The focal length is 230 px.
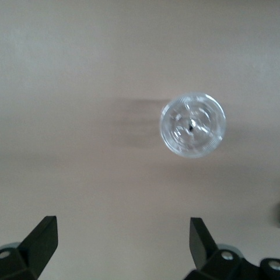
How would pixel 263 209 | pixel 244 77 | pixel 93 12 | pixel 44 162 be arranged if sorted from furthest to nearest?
pixel 263 209 → pixel 44 162 → pixel 244 77 → pixel 93 12

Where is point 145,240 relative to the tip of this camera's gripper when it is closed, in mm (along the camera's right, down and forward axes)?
(23, 190, 395)

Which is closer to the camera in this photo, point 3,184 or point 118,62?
point 118,62

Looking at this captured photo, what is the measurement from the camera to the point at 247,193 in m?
0.529

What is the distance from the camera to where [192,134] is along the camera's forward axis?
13.80 inches

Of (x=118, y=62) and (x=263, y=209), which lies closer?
(x=118, y=62)

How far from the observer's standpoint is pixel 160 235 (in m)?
0.555

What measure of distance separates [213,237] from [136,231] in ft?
0.640

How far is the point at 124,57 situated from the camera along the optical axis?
0.449 m

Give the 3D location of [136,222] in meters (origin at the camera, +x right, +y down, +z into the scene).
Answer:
(-0.008, 0.201, 0.545)

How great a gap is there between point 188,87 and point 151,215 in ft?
1.011

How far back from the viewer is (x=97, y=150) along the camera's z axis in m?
0.496

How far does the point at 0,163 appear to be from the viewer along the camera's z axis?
501mm

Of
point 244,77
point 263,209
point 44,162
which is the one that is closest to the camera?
point 244,77

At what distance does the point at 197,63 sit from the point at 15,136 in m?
0.412

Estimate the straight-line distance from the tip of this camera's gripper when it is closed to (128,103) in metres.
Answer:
0.337

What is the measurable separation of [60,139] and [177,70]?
0.286 m

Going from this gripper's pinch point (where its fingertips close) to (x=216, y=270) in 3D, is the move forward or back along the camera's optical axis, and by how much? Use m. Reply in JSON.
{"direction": "back", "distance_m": 0.069}

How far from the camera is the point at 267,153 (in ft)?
1.655

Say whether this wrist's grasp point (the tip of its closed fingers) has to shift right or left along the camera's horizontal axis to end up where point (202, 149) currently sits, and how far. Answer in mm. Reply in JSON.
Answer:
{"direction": "right", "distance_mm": 108}

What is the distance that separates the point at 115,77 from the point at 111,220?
33.1cm

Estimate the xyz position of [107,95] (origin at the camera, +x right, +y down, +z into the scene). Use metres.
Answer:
(-0.068, -0.091, 0.467)

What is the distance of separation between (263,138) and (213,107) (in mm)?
229

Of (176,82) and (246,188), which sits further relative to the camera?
(246,188)

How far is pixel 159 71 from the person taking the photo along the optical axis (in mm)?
457

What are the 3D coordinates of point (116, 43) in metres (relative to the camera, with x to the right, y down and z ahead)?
(-0.046, -0.191, 0.442)

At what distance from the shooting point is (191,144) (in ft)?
1.159
